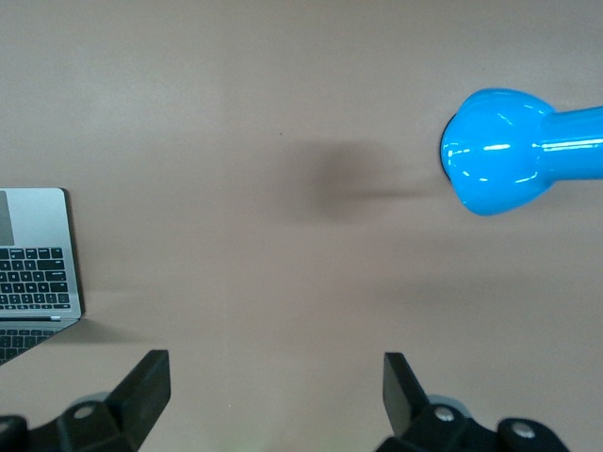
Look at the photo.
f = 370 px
I'm trying to figure out if the point at (538,157) or the point at (230,210) is closer to the camera. Which?
Answer: the point at (538,157)
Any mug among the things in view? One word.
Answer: No
Estimate the distance between the camera and the laptop at pixel (33,273).
Answer: around 56.5 centimetres
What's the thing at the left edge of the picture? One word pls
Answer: Laptop
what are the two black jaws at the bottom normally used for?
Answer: gripping and picking up objects
